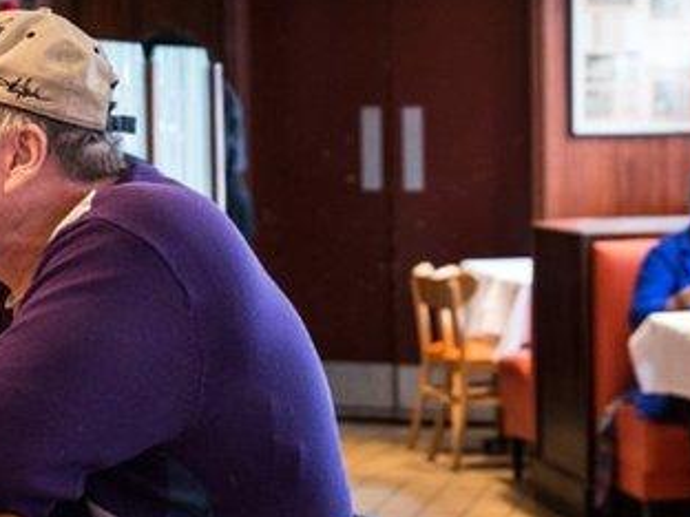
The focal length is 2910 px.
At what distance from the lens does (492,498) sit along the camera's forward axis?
11266mm

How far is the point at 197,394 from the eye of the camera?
3.26 meters

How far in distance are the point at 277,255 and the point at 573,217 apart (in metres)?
1.66

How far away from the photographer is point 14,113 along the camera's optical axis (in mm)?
3506

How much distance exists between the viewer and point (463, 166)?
1393cm

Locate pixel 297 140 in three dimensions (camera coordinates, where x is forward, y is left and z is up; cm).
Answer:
(1426, 23, 58)

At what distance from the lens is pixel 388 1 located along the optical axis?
1393cm

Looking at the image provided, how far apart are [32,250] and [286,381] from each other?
0.42 m

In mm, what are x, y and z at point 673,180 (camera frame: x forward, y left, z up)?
(13526, -1527, 365)

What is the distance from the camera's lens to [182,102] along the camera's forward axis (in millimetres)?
8082

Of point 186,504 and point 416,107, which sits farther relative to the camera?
point 416,107

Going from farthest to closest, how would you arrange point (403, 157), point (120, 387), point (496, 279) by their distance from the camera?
point (403, 157) → point (496, 279) → point (120, 387)

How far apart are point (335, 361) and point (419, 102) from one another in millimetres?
1390

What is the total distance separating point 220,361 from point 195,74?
5060 mm

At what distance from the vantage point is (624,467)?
9.96 metres

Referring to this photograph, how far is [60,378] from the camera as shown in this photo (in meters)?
3.22

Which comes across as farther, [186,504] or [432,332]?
[432,332]

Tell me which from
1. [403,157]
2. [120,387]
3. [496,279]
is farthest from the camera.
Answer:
[403,157]

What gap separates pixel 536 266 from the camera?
35.6ft

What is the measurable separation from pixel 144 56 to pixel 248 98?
6.42 m

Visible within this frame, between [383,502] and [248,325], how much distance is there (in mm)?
7944

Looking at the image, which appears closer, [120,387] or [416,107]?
[120,387]

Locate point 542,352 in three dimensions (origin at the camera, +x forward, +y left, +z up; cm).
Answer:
(1079, -73, -35)
